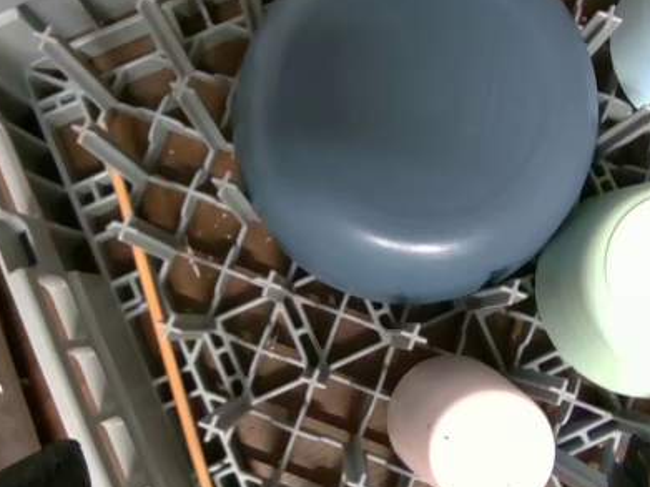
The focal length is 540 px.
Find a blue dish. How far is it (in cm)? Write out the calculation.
Pixel: (416, 108)
Endpoints: (236, 146), (592, 146)
Span in the image = 592 − 236 = 356 px
Real span ≈ 17.7 cm
Depth = focal length × real span / span in the image = 540 × 17.7 / 356 = 26.8 cm
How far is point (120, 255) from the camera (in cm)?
34.2
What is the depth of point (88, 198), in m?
0.35
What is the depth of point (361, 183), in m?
0.25
